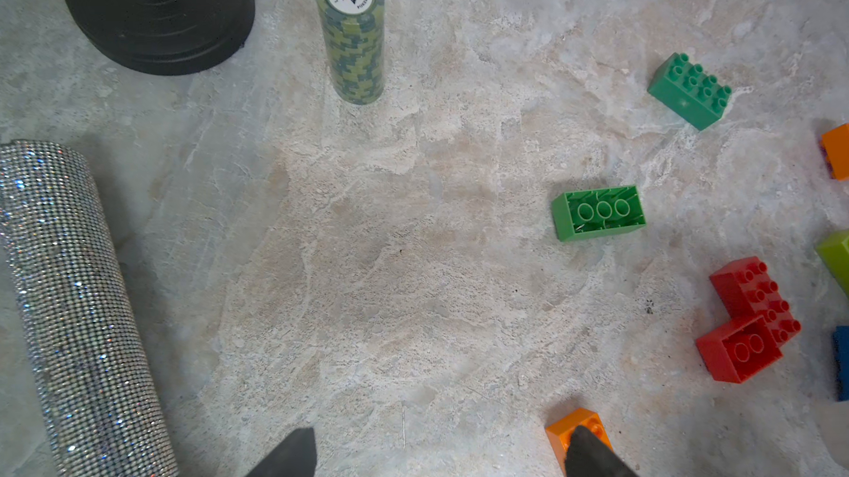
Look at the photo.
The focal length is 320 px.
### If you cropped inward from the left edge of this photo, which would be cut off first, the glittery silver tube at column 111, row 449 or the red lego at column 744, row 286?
The glittery silver tube.

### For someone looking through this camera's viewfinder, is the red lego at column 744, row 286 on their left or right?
Right.

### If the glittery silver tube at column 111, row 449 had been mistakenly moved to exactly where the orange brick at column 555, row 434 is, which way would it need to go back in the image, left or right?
Left.

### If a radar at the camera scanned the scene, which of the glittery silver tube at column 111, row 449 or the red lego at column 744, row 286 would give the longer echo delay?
The red lego.

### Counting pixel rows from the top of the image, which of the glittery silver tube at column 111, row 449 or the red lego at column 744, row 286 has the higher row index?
The glittery silver tube.

